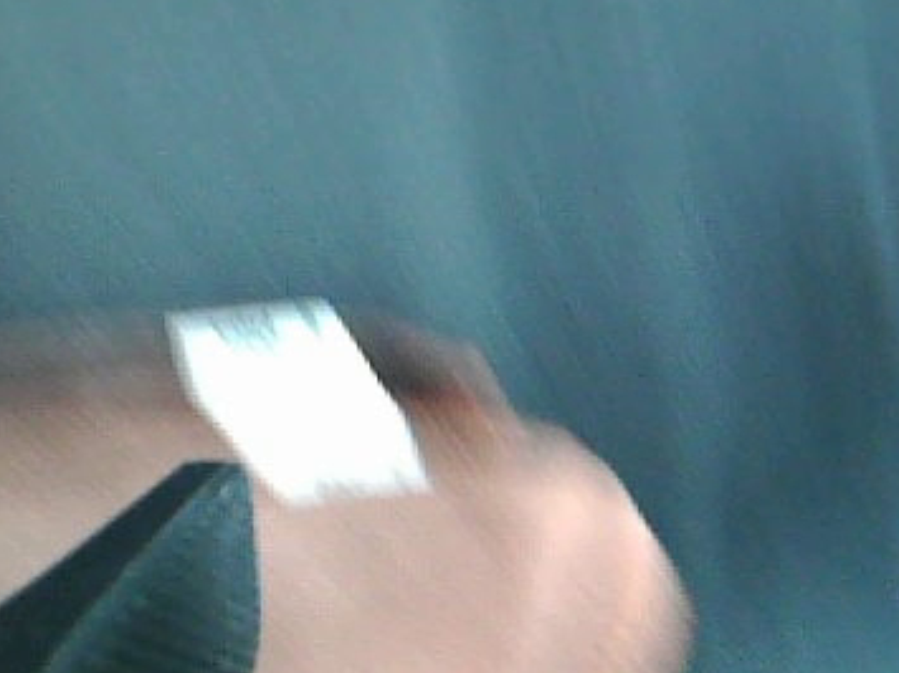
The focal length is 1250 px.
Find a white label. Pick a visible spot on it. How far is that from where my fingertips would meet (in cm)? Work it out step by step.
Where the fingertips would meet: at (592, 548), depth ≈ 12.1 cm
White label: at (295, 395), depth ≈ 24.7 cm
Forward = object depth - fingertip depth = 24.7 - 12.1 = 12.6 cm
Right of the fingertips ≈ -5.9 cm
Down from the fingertips ≈ 0.3 cm
Straight-line distance = √(forward² + right² + down²) = √(12.6² + (-5.9)² + 0.3²) = 13.9 cm
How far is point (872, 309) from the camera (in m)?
0.380
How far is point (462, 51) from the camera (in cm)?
29.5
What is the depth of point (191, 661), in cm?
10.2
